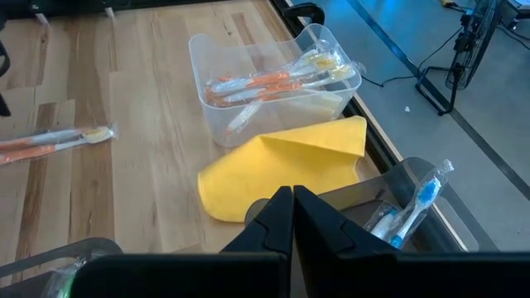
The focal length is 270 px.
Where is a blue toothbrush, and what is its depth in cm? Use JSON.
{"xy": [427, 194], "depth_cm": 24.4}
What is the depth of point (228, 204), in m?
0.289
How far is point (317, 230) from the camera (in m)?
0.069
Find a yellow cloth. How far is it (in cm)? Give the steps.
Pixel: (308, 156)
Edge pixels: (200, 195), (364, 139)
Span in pixels = sqrt((364 - 200)**2 + (195 - 139)**2) = 173 px
True span ~ 20.2 cm
Depth = focal length * true span / span in pixels = 270 * 20.2 / 173 = 31.5 cm
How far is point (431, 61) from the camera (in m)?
2.021
